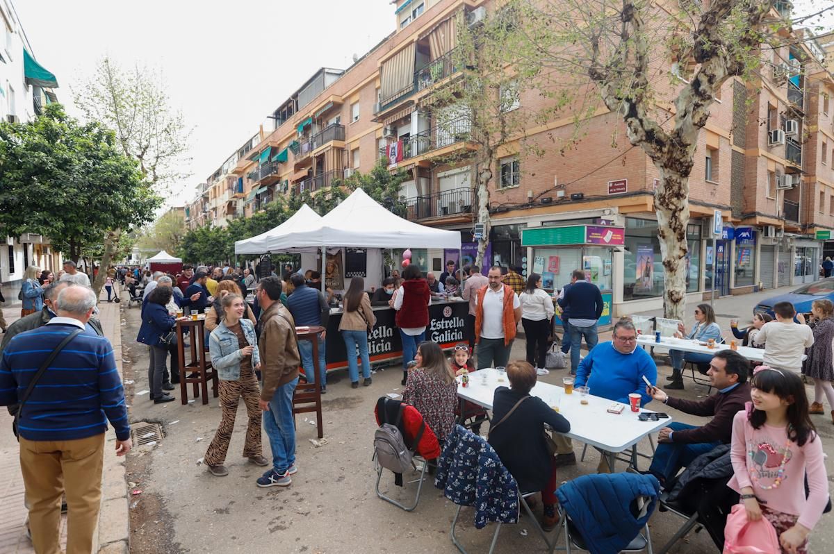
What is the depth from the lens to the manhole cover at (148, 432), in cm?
523.8
